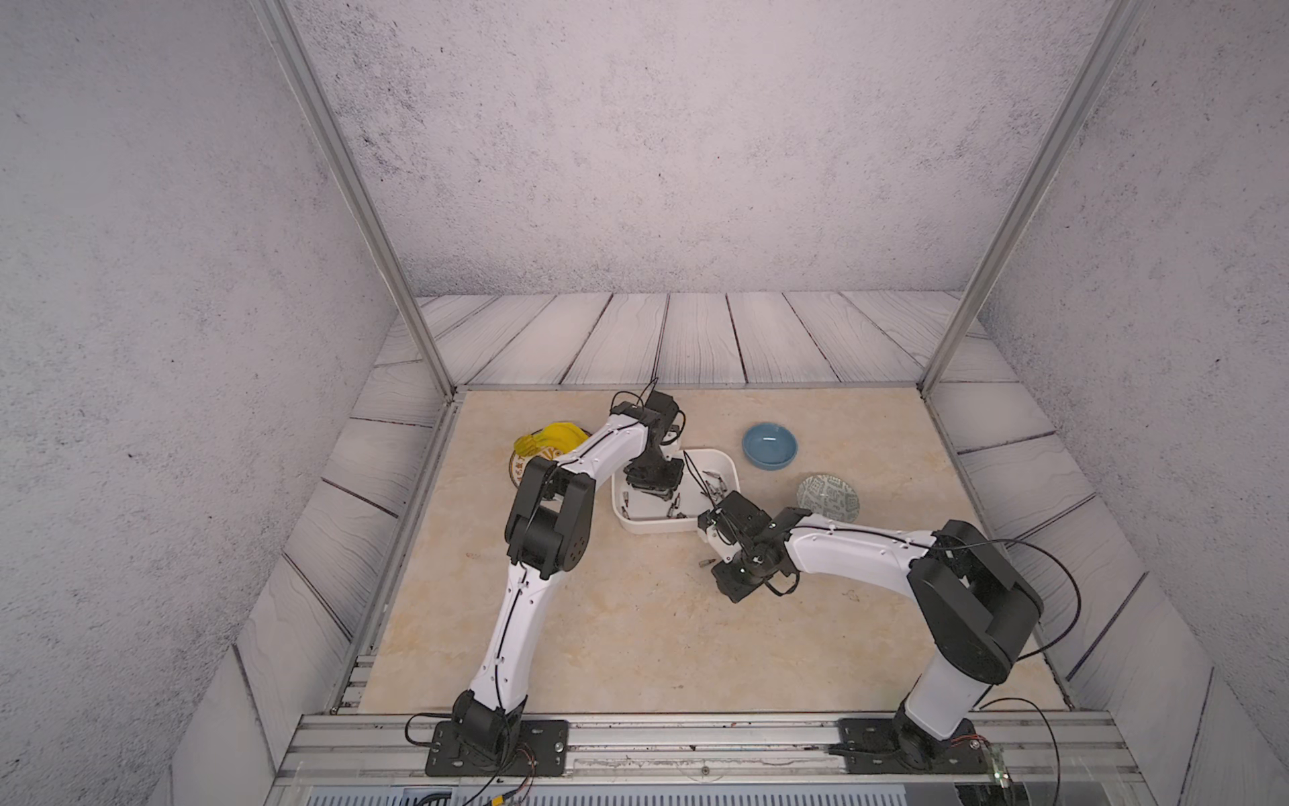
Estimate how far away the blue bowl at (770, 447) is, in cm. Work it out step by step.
Actual size: about 11.5 cm
Opposite edges: (743, 447), (797, 447)
Apparent size = 797 - 743 = 54 px
Focal length: about 510 px
Depth = focal length * actual size / apparent size = 510 * 11.5 / 54 = 108.6 cm
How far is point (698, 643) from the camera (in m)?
0.847
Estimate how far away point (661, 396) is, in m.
0.902
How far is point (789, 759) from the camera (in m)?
0.736
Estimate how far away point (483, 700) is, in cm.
64.7
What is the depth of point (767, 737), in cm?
75.8
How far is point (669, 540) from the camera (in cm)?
97.3
